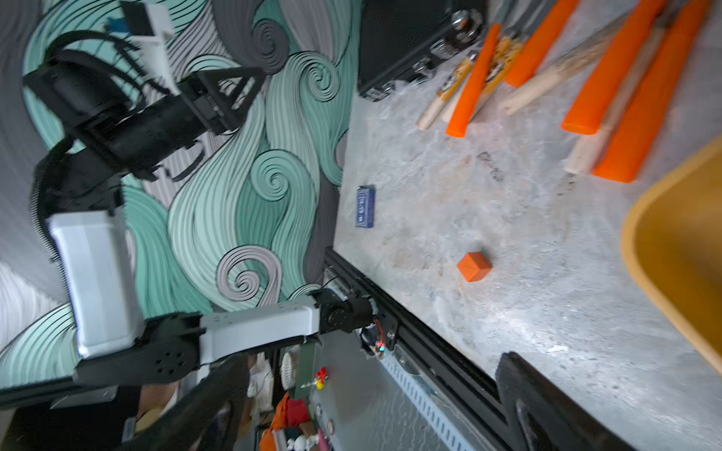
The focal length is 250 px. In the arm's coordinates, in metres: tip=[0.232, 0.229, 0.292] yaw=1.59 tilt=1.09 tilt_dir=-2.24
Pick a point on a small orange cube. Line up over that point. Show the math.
Small orange cube: at (475, 267)
Where the gripper would land: (608, 300)
Gap right in the image ≈ -0.129 m
Gap up in the image ≈ 0.028 m
Image right, in the arm's axes = (cos(yaw), sin(yaw)) = (cos(1.59), sin(1.59)) = (-0.019, 1.000)
Image up, in the arm's axes = (-sin(yaw), cos(yaw)) = (-1.000, -0.019)
Move = gap right × image right + gap up × image up = -0.129 × (-0.019, 1.000) + 0.028 × (-1.000, -0.019) = (-0.026, -0.130) m
Goal = tip + move = (0.232, 0.229) + (-0.026, -0.130) = (0.206, 0.099) m
Distance to move = √((-0.026)² + (-0.130)²) = 0.133 m
Lined up already (within 0.02 m)? 0.133 ≥ 0.02, so no
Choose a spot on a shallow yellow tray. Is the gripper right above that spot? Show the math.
Shallow yellow tray: at (665, 264)
Where the gripper would land: (608, 300)
Gap right in the image ≈ 0.048 m
Gap up in the image ≈ 0.035 m
Image right, in the arm's axes = (cos(yaw), sin(yaw)) = (cos(1.59), sin(1.59)) = (-0.019, 1.000)
Image up, in the arm's axes = (-sin(yaw), cos(yaw)) = (-1.000, -0.019)
Move = gap right × image right + gap up × image up = 0.048 × (-0.019, 1.000) + 0.035 × (-1.000, -0.019) = (-0.036, 0.047) m
Goal = tip + move = (0.232, 0.229) + (-0.036, 0.047) = (0.196, 0.276) m
Distance to move = √((-0.036)² + 0.047²) = 0.059 m
Lined up (within 0.02 m)? 0.059 ≥ 0.02, so no
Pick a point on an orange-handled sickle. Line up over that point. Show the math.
Orange-handled sickle: at (585, 116)
Where the gripper would land: (608, 300)
Gap right in the image ≈ 0.010 m (measured in the arm's xy plane; from this camera angle, the point appears left of the landing spot)
Gap up in the image ≈ 0.165 m
Image right, in the arm's axes = (cos(yaw), sin(yaw)) = (cos(1.59), sin(1.59)) = (-0.019, 1.000)
Image up, in the arm's axes = (-sin(yaw), cos(yaw)) = (-1.000, -0.019)
Move = gap right × image right + gap up × image up = 0.010 × (-0.019, 1.000) + 0.165 × (-1.000, -0.019) = (-0.165, 0.007) m
Goal = tip + move = (0.232, 0.229) + (-0.165, 0.007) = (0.067, 0.236) m
Distance to move = √((-0.165)² + 0.007²) = 0.165 m
Lined up already (within 0.02 m)? 0.165 ≥ 0.02, so no
